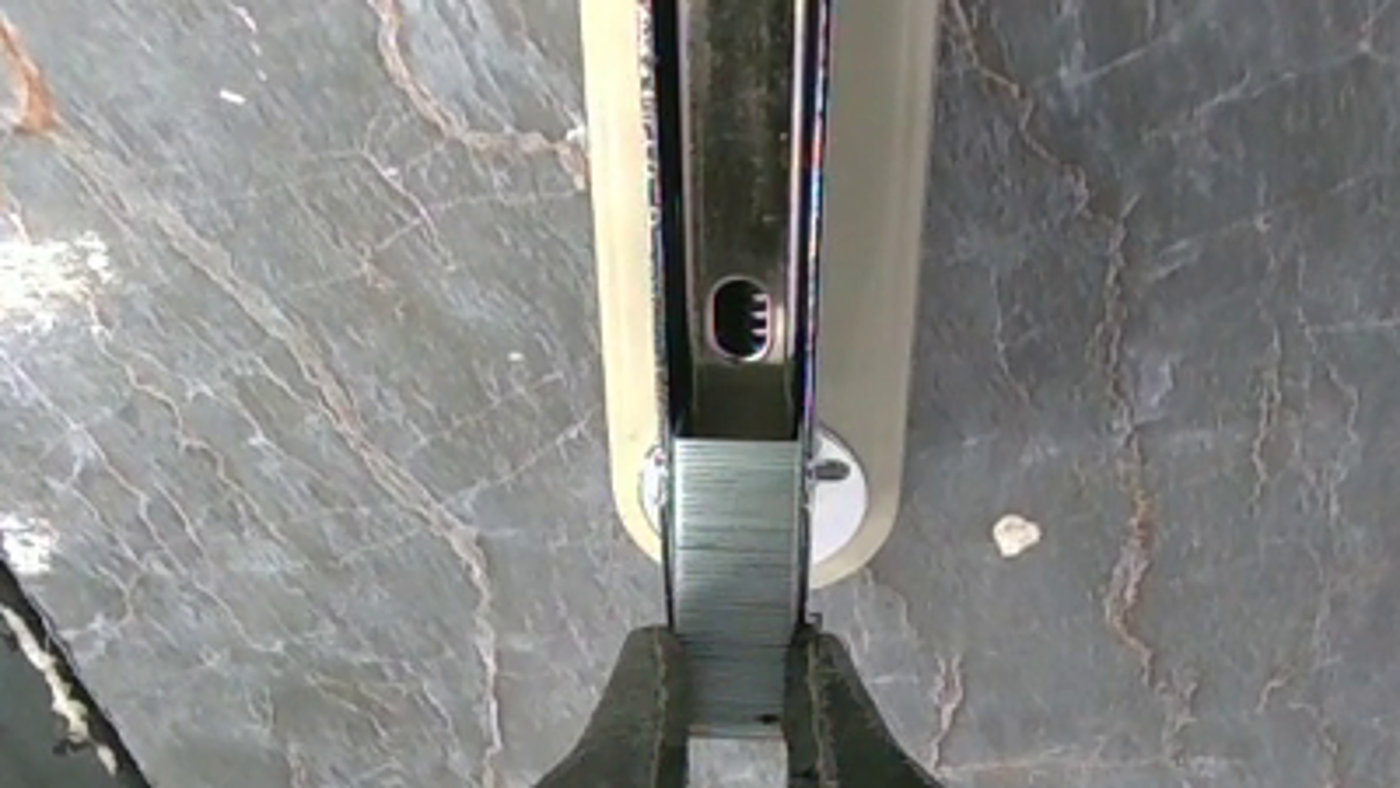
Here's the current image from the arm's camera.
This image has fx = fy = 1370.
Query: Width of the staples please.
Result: 13 millimeters.
